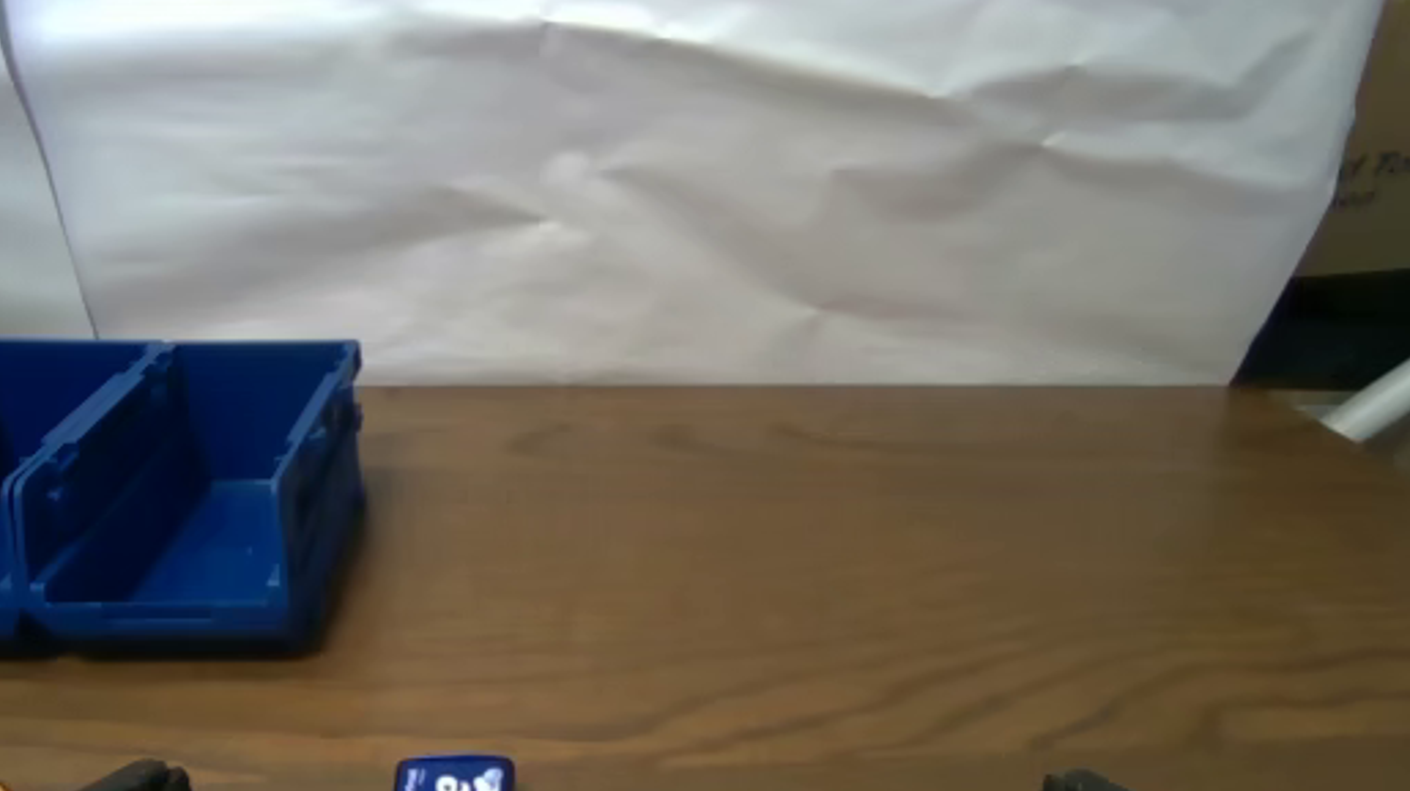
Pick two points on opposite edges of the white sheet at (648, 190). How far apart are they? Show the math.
Actual span: about 79.8 cm
Edges: (64, 190), (1331, 190)
Span in the image = 1331 - 64 = 1267 px
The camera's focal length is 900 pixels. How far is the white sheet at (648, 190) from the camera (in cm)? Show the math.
Distance from the camera = focal length * actual span / span in the image = 900 * 79.8 / 1267 = 56.7 cm
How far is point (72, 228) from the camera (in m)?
0.536
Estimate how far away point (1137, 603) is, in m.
0.422
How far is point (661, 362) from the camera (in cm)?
61.5
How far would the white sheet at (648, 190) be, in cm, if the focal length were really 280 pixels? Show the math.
Distance from the camera = focal length * actual span / span in the image = 280 * 79.8 / 1267 = 17.6 cm
